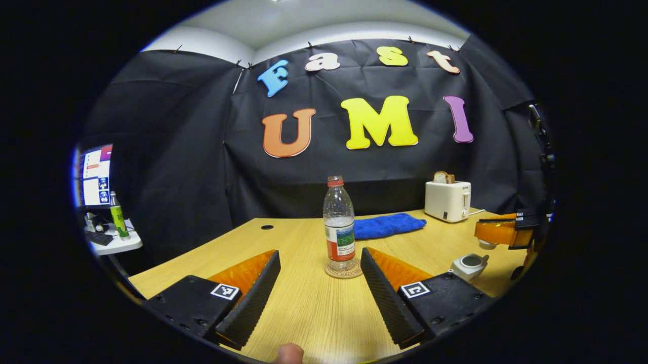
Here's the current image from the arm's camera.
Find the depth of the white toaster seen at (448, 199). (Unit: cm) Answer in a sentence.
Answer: The camera is 41.8 cm from the white toaster seen at (448, 199).
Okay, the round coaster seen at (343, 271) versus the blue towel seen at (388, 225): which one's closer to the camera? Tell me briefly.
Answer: Should be the round coaster.
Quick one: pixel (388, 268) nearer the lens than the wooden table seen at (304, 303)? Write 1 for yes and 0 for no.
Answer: 1
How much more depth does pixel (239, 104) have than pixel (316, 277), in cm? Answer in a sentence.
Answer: I'd say 48.3 cm.
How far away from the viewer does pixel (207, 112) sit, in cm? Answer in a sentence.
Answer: It's about 59.7 cm away.
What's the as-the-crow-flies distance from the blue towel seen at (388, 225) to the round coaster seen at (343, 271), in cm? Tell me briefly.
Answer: Around 25.7 cm, point to point.
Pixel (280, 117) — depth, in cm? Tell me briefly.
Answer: Around 73.6 cm.
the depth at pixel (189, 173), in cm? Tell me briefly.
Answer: About 53.4 cm from the camera.
